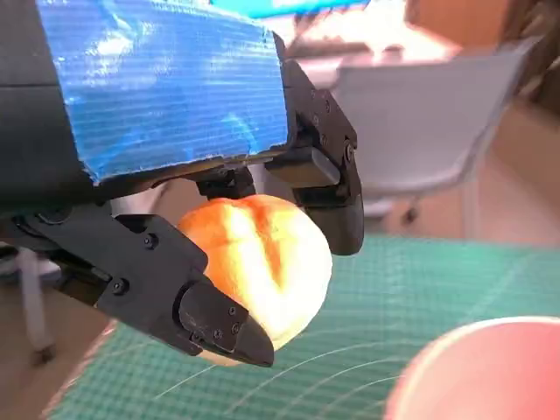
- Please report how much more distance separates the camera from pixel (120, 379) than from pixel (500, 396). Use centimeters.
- 8.0 cm
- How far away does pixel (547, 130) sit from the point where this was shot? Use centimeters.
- 213.6 cm
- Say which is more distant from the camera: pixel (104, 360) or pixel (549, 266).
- pixel (549, 266)
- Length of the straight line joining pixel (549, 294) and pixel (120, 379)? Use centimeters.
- 39.2 cm
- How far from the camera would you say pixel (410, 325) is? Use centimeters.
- 30.4 cm
